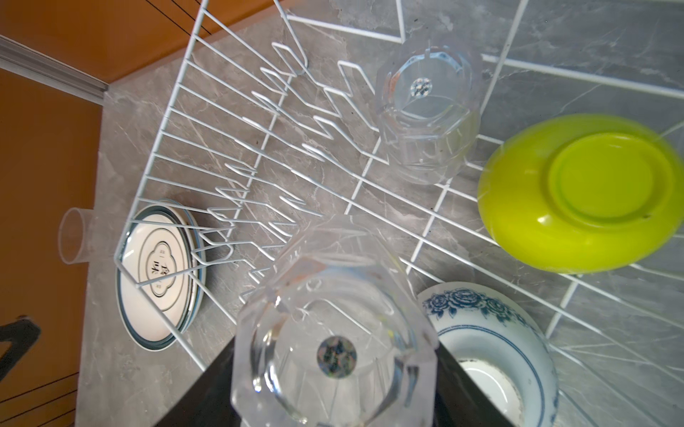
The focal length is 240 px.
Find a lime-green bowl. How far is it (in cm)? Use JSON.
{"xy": [580, 189], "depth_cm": 14.1}
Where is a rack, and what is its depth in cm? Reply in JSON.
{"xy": [245, 228], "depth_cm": 35.0}
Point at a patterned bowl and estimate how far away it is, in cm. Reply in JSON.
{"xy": [492, 337], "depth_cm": 16.2}
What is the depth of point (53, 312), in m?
0.50
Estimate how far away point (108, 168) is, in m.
0.53
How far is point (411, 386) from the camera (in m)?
0.07
